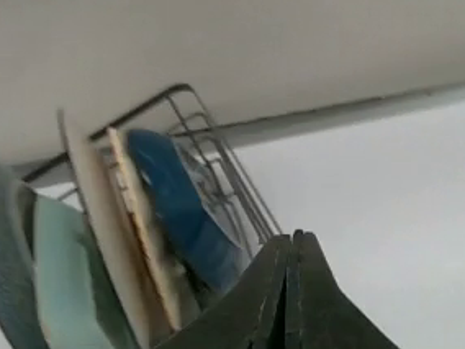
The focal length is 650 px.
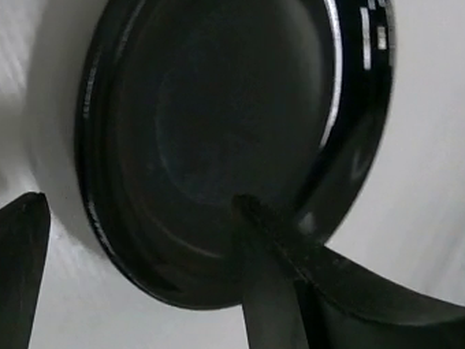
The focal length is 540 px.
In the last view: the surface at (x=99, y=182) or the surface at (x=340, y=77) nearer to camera the surface at (x=99, y=182)
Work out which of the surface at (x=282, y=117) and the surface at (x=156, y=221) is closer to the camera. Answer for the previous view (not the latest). the surface at (x=156, y=221)
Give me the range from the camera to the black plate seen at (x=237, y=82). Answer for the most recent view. 7.5 in
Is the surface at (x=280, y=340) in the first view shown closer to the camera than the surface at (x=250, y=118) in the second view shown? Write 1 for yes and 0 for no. 1
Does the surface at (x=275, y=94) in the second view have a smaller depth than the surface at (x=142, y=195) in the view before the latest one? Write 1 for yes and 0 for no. 1
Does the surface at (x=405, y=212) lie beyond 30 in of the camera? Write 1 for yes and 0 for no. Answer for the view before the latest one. 0
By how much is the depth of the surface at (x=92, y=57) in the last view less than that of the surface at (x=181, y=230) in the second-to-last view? 12.8 in
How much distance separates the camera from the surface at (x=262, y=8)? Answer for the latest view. 7.4 in
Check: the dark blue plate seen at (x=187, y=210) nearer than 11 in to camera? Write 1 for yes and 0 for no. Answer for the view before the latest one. 0
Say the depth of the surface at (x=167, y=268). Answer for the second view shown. 7.3 in
